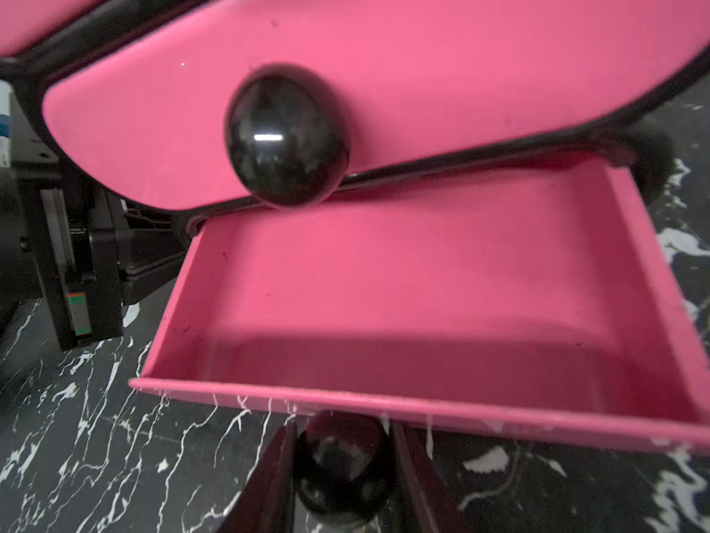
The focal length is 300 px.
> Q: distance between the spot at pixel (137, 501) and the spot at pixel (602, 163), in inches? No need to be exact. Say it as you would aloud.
Nine inches
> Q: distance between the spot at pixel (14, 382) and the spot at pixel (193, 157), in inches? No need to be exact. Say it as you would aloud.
Ten inches
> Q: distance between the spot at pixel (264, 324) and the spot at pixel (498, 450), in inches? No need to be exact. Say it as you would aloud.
Four inches
